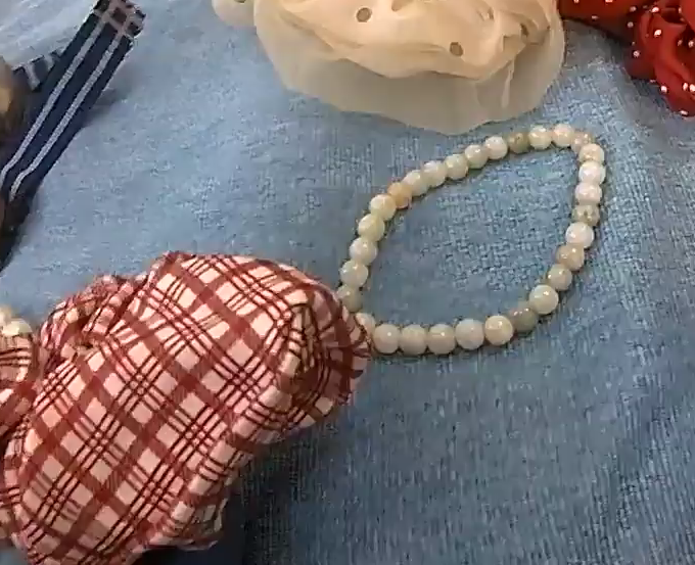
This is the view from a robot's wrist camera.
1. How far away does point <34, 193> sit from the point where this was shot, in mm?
121 mm
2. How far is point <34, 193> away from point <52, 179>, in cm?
0.5 cm
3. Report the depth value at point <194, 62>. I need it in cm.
13.2 cm
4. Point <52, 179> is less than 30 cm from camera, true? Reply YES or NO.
YES
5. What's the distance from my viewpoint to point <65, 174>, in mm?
120 mm
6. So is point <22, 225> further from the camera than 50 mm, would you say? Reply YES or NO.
YES
